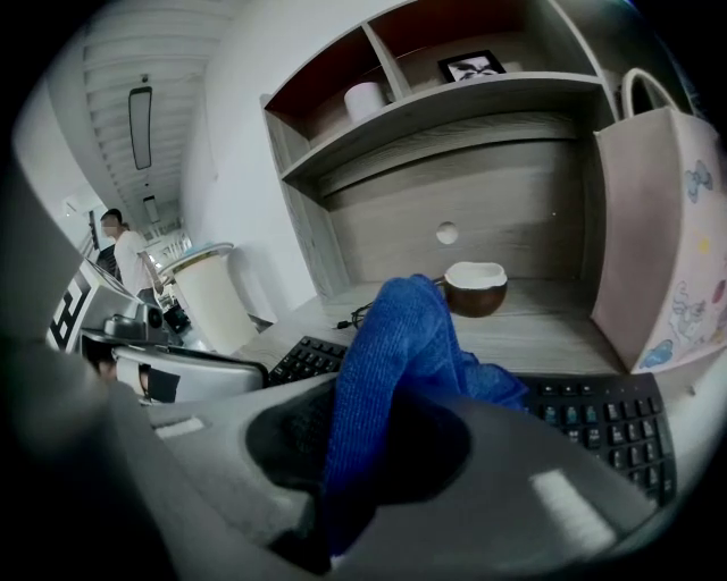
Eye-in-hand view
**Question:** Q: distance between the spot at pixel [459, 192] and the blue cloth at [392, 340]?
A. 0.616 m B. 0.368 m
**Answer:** B

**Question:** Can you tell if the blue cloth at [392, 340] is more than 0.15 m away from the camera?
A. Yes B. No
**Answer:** B

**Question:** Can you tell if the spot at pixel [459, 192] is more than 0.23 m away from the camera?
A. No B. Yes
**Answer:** B

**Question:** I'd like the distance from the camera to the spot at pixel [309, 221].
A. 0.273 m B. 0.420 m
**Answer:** B

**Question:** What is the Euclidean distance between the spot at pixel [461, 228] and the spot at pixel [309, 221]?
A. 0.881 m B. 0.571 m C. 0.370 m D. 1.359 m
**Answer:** C

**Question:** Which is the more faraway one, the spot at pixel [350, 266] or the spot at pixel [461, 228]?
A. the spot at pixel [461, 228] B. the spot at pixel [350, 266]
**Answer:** B

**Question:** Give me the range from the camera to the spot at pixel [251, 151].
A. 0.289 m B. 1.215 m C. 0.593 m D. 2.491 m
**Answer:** C

